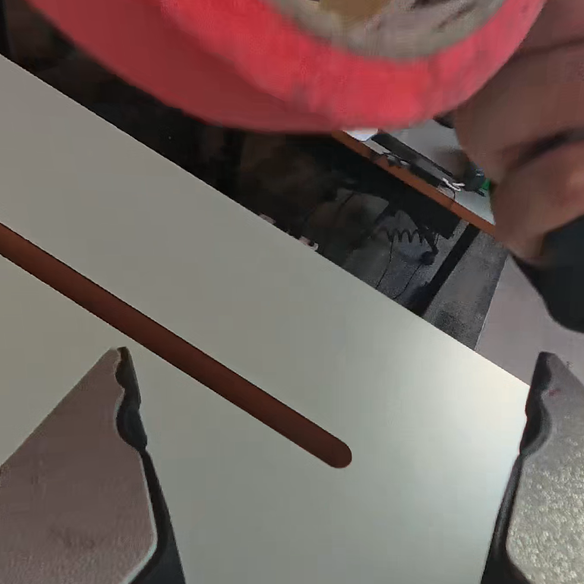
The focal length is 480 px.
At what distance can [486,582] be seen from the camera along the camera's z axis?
0.065 metres

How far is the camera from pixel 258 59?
0.189 ft

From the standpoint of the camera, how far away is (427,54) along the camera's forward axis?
71 mm

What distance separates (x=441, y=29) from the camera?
0.245 feet

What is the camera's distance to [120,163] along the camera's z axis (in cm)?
42.4

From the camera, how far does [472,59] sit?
0.076m

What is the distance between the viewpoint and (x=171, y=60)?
6.0 cm

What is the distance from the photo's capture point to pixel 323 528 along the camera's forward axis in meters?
0.231
